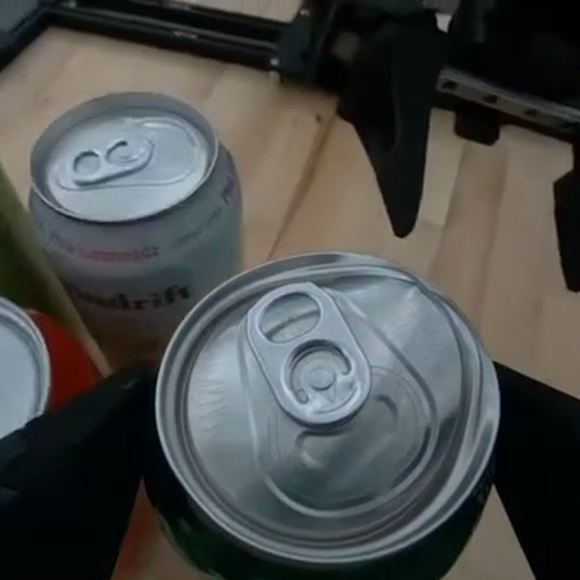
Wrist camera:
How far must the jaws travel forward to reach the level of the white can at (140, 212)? About 4 cm.
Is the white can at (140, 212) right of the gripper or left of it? Left, as far as I can tell.
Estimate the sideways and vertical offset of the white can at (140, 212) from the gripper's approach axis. Shift 4 cm to the left and 3 cm up.
